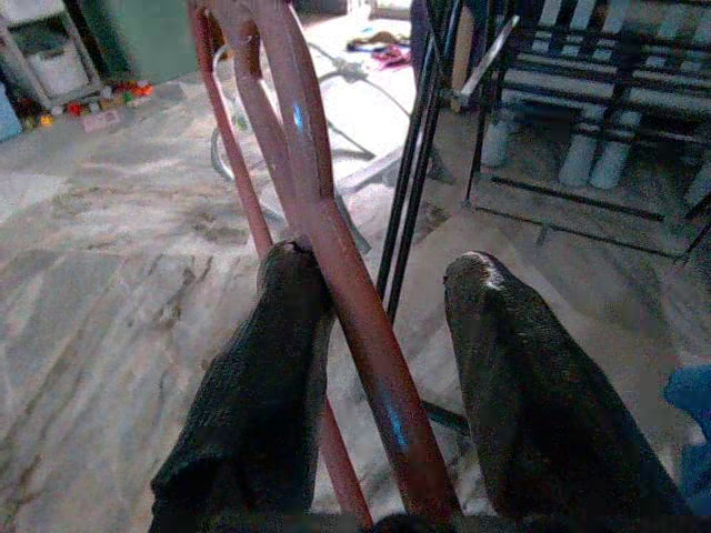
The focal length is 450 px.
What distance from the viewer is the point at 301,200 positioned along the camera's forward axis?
0.091 m

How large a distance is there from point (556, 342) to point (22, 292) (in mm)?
1341

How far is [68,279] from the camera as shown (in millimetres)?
1129

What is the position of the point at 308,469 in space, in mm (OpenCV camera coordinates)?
(-7, 30, 65)

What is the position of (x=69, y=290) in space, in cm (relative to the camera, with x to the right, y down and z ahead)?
(-70.4, 7.2, 110.2)

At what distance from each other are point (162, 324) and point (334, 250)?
41.12 inches

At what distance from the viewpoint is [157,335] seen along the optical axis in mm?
1006

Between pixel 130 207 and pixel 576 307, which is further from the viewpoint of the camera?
pixel 130 207

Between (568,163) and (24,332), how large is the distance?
1484 mm

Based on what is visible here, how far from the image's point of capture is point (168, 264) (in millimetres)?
1160

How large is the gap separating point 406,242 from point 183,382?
0.556 m

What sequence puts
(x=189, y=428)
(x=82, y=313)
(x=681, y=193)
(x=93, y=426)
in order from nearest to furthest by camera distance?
(x=189, y=428), (x=93, y=426), (x=82, y=313), (x=681, y=193)

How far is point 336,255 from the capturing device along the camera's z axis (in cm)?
8.7

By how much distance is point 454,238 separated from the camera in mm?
1207

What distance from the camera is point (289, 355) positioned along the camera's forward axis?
67 millimetres

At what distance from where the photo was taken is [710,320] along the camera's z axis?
99.9 cm

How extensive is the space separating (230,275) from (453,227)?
1.988ft

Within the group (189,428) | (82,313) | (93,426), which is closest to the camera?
(189,428)

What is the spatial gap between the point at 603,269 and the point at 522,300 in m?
1.191

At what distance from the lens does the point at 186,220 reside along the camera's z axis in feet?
4.206

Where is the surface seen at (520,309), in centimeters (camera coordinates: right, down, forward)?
(2.7, 0.8, 7.3)

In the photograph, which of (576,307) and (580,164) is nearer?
(576,307)
